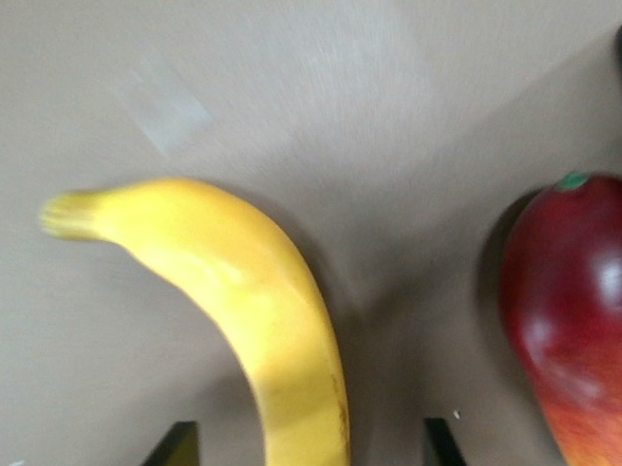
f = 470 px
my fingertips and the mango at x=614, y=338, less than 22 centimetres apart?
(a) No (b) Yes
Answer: (b)
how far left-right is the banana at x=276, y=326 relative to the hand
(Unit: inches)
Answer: 0.5 inches left
